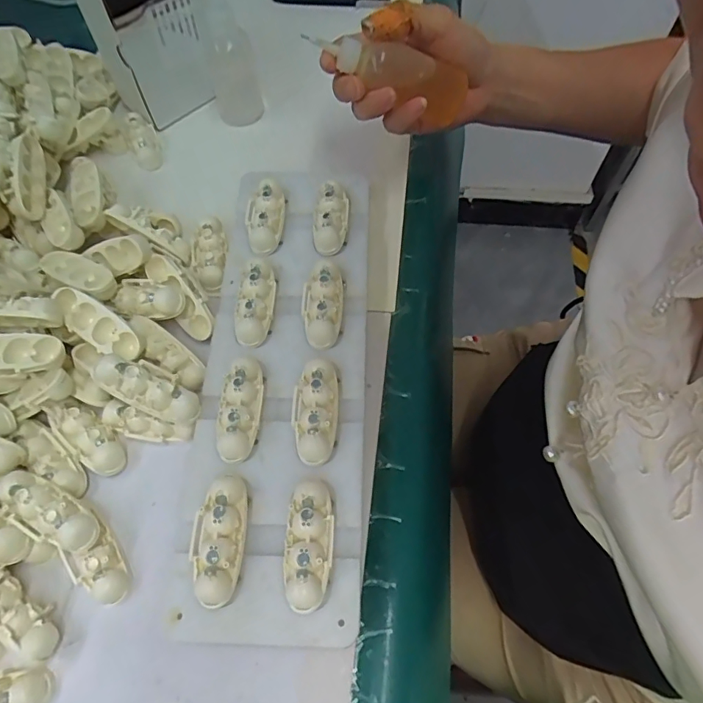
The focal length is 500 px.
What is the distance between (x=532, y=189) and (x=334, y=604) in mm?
1319

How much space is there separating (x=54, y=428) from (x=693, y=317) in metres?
0.351

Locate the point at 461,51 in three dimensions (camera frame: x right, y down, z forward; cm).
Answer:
(7.5, -20.4, 33.8)

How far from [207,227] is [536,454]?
1.067 ft

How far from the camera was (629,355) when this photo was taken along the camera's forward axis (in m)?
0.274

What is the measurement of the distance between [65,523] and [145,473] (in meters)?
0.051

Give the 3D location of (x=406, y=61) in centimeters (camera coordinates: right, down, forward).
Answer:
(3.6, -18.8, 32.3)

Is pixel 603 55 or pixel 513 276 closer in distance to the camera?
pixel 603 55

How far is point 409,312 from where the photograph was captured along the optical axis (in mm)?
350

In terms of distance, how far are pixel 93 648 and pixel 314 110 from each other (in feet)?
1.480

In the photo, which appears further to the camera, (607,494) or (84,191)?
(84,191)

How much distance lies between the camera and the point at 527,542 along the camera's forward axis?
1.317ft

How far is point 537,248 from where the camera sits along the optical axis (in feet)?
4.657

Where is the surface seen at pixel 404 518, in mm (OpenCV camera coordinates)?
(31, 97, 290)

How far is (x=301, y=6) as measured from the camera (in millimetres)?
506

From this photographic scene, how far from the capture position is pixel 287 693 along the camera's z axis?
9.88 inches

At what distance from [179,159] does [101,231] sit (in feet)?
0.344

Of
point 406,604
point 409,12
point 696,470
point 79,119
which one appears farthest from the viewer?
point 79,119

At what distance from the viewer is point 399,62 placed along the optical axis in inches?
12.70

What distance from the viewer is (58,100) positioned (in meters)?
0.405

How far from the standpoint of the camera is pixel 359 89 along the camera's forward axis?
1.070ft

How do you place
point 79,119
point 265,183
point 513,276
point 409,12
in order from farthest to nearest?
1. point 513,276
2. point 79,119
3. point 265,183
4. point 409,12
